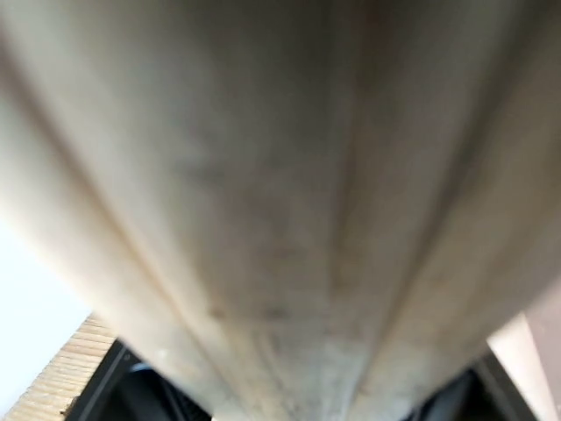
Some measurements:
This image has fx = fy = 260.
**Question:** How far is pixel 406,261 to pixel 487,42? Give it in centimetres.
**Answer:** 3.4

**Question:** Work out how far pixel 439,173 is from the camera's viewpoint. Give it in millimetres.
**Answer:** 39

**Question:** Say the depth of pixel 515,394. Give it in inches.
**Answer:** 2.0

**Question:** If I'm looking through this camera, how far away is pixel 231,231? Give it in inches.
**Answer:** 1.4

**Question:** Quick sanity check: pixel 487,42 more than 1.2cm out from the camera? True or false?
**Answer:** true

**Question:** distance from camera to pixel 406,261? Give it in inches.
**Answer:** 2.0

